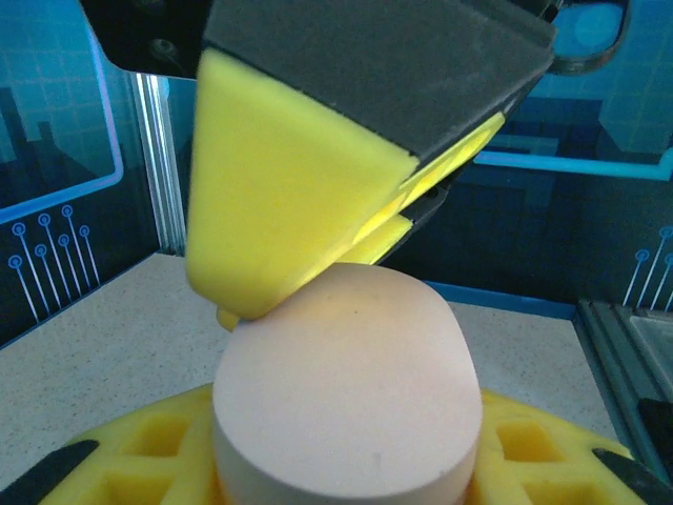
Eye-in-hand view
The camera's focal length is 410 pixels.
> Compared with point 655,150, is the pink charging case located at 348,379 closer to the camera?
yes
